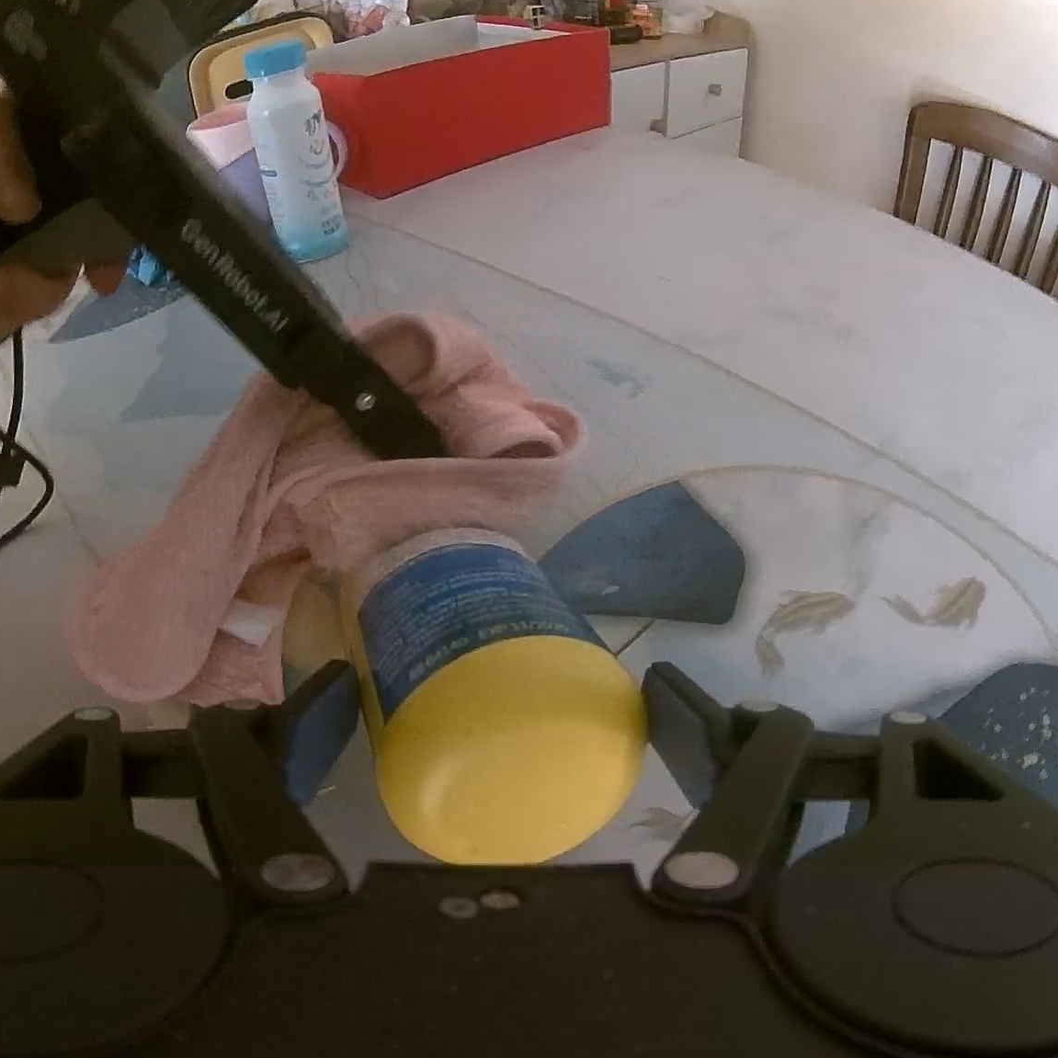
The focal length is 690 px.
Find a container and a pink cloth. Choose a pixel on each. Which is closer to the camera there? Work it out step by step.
Container: at (490, 670), depth ≈ 11.7 cm
Pink cloth: at (297, 514), depth ≈ 19.3 cm
Depths: 11.7 < 19.3
Closer to the camera: container
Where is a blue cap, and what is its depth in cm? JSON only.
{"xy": [277, 60], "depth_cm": 34.2}
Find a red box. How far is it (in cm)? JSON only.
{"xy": [472, 100], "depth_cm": 50.2}
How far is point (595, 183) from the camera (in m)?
0.51
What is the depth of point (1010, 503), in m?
0.26
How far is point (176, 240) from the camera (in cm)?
12.6
